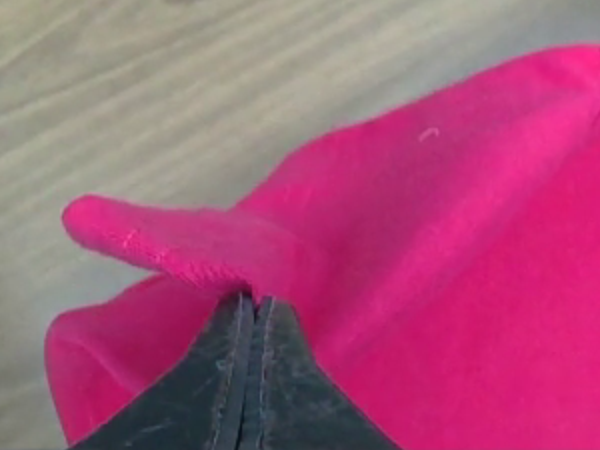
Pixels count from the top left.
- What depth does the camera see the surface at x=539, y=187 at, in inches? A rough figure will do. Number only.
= 13
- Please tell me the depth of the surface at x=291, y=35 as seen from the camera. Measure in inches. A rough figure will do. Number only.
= 13
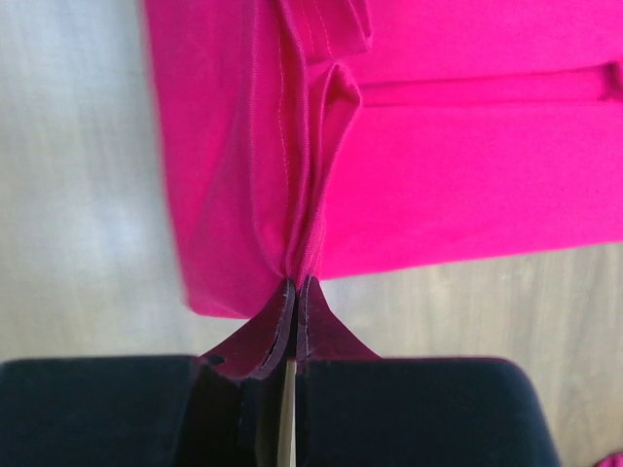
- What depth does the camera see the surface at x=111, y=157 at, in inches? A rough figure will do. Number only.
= 8
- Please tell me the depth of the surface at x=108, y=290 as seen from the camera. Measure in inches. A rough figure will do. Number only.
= 9
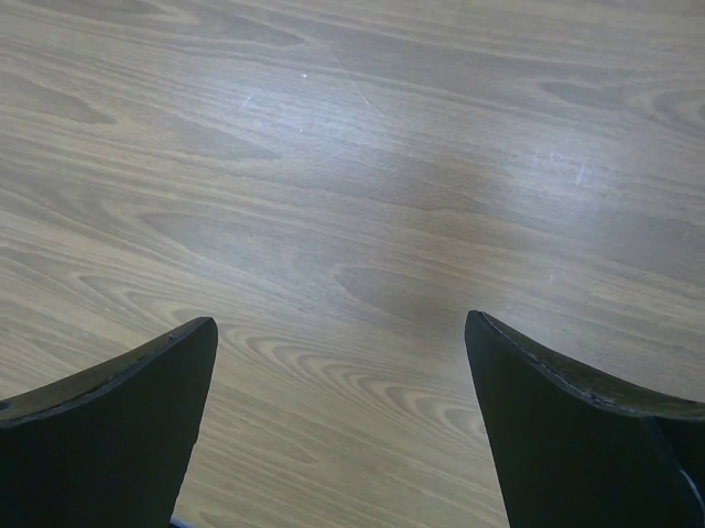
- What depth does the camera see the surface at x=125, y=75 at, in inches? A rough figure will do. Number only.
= 12
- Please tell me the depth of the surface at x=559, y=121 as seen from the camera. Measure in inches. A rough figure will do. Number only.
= 9
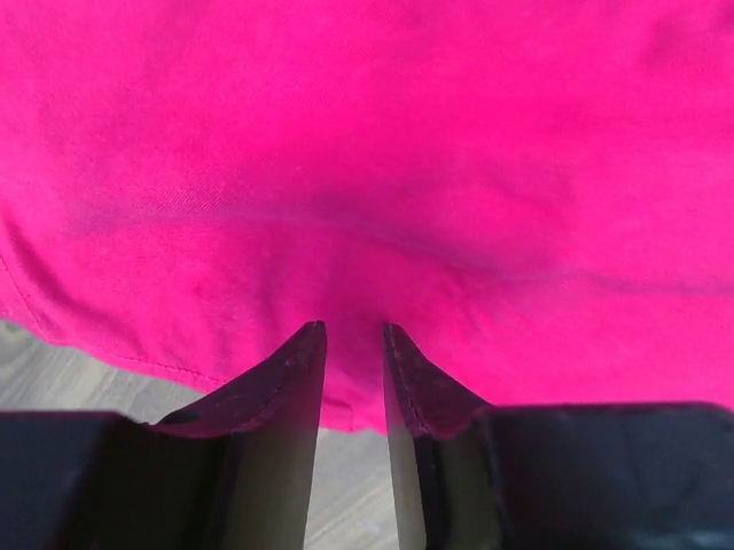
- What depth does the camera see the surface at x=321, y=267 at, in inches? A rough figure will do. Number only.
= 6
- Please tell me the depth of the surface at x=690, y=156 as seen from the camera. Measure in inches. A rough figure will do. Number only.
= 5
